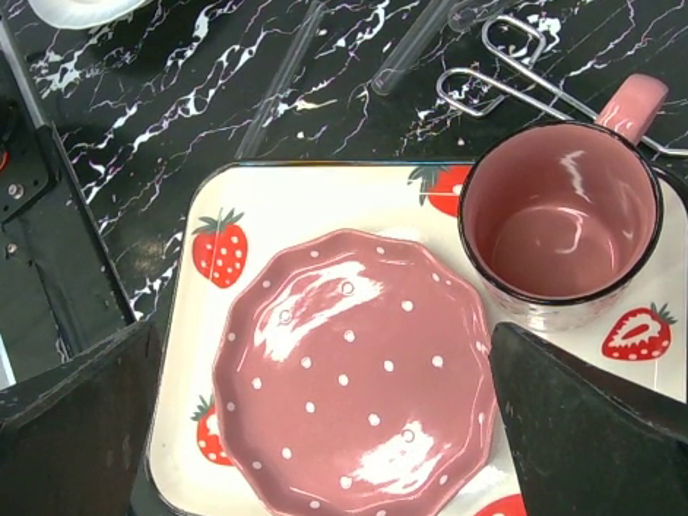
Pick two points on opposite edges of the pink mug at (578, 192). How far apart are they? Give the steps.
True size: about 8.3 cm
Opposite edges: (544, 124), (625, 286)
Size in the image = sqrt((625 - 544)^2 + (286 - 124)^2) = 181 px
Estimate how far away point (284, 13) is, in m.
0.487
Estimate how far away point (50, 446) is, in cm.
9.0
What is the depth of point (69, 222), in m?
0.516
